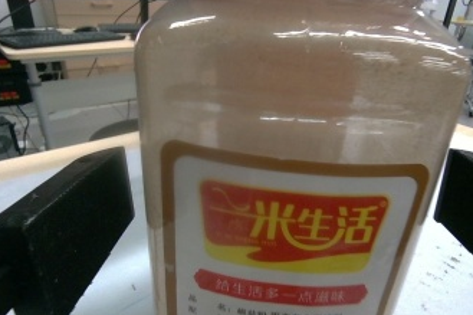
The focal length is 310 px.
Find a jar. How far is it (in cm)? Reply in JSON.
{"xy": [292, 153], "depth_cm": 5.8}
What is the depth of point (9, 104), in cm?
214.1
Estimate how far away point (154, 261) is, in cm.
6.7
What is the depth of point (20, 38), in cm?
110.0
